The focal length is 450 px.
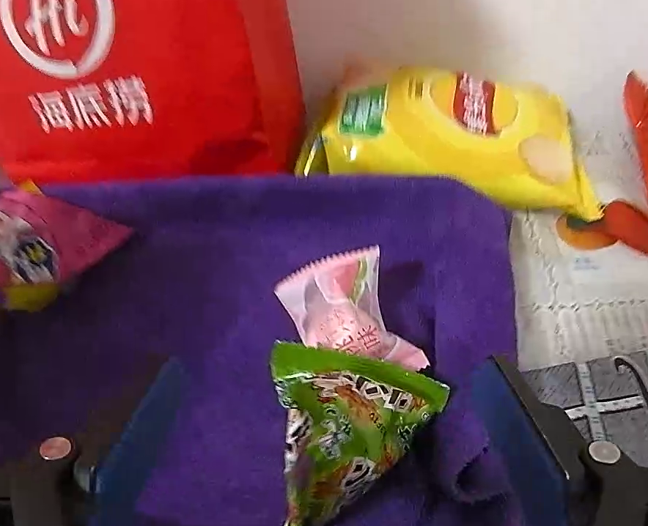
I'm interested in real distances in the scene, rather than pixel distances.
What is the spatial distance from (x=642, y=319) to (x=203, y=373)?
0.237m

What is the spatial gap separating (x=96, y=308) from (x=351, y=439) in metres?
0.178

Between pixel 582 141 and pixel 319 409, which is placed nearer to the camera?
pixel 319 409

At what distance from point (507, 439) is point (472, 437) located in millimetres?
68

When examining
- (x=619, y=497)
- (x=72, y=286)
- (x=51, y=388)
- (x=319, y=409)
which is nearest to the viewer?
(x=619, y=497)

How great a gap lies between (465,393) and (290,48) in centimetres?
24.5

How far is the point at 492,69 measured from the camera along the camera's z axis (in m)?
0.314

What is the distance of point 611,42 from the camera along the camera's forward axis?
0.280m

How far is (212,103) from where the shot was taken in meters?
0.224

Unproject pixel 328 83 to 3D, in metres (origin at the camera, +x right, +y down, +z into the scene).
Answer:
(0.003, -0.140, 0.335)

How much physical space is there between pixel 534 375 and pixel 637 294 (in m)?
0.094

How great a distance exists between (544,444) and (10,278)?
0.248 m

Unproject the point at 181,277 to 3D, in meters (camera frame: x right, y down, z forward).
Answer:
(-0.082, 0.009, 0.251)

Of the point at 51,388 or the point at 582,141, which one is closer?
the point at 51,388

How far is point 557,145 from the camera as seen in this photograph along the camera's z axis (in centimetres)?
25.5

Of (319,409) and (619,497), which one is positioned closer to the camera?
(619,497)

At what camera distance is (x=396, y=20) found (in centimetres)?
29.5

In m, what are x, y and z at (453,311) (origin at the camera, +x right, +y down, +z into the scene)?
(0.059, 0.023, 0.199)

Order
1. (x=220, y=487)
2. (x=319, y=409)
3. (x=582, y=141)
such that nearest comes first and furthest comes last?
(x=319, y=409) → (x=220, y=487) → (x=582, y=141)

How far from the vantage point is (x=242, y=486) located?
0.174 meters

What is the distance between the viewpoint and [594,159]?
0.300 m

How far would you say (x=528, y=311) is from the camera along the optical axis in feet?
0.721

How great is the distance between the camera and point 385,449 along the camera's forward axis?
5.83 inches
